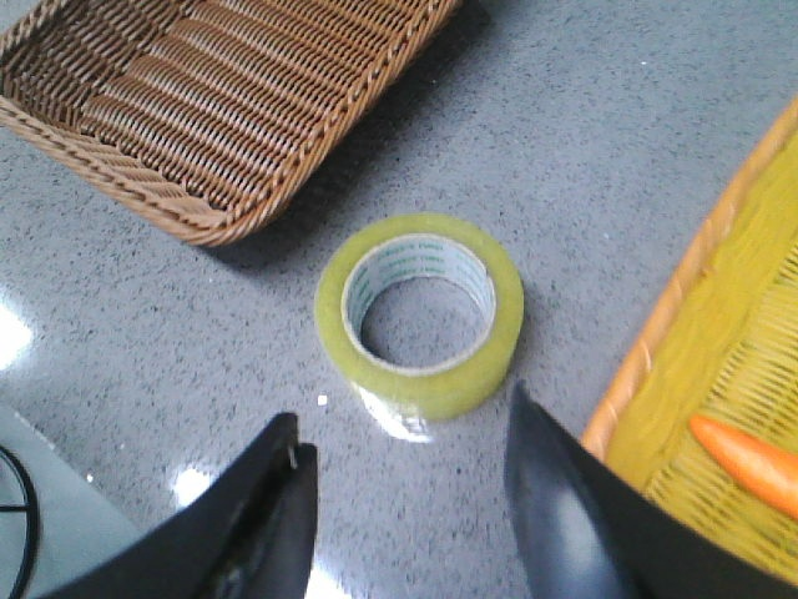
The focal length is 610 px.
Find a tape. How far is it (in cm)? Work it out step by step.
Pixel: (412, 246)
Edges: (377, 222), (471, 410)
Size in the image = √((471 - 377)² + (410 - 222)²) = 210 px
Actual size ≈ 11.5 cm
Distance = focal length × actual size / size in the image = 610 × 11.5 / 210 = 33.4 cm
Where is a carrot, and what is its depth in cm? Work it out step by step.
Pixel: (763, 468)
Edges: (737, 482), (758, 440)
Size in the image = √((758 - 737)² + (482 - 440)²) = 47 px
Actual size ≈ 2.2 cm
Distance = focal length × actual size / size in the image = 610 × 2.2 / 47 = 28.6 cm
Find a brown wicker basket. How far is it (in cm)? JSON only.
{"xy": [195, 109], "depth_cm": 44.1}
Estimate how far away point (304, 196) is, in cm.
41.7
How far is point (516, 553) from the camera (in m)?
0.311
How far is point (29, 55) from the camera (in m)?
0.421
